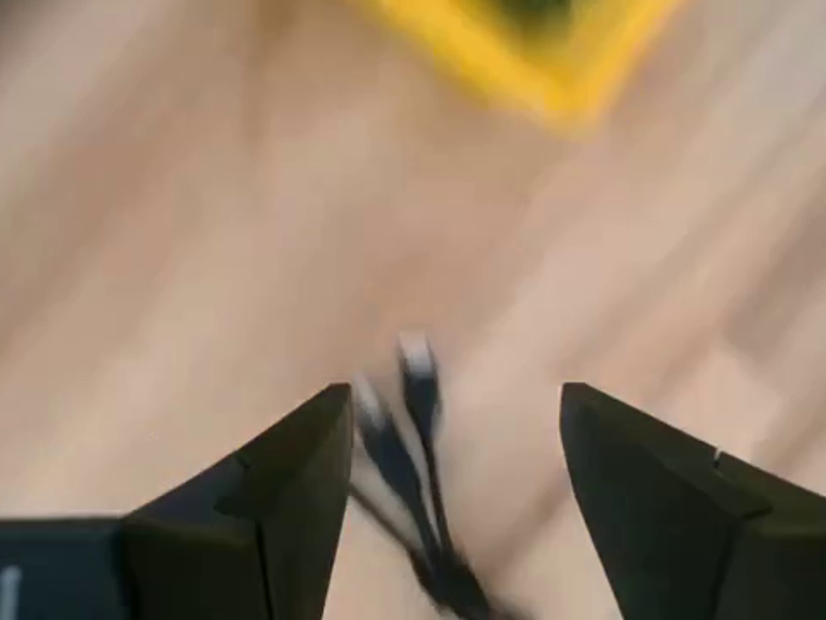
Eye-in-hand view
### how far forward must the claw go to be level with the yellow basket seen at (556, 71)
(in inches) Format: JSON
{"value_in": 1.4}

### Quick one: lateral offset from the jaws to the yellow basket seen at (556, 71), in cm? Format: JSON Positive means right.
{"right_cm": 2.1}

